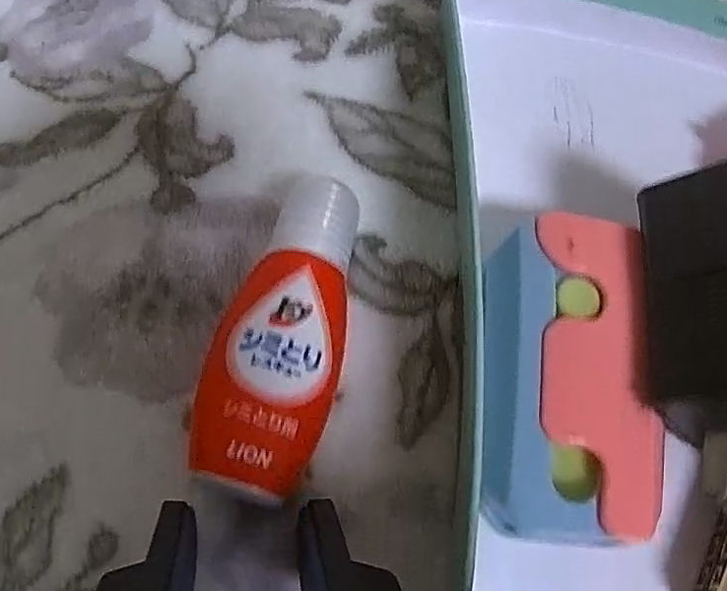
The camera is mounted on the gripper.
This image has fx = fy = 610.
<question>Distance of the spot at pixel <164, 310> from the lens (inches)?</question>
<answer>around 5.5 in</answer>
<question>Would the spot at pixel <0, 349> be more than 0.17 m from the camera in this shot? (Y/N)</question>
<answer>N</answer>
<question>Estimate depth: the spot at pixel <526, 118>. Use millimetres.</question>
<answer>around 167 mm</answer>
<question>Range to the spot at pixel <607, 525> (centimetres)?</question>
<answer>around 10.2 cm</answer>
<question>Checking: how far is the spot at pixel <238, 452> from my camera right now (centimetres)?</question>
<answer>around 10.9 cm</answer>
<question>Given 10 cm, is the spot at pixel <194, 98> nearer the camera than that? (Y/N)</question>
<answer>N</answer>
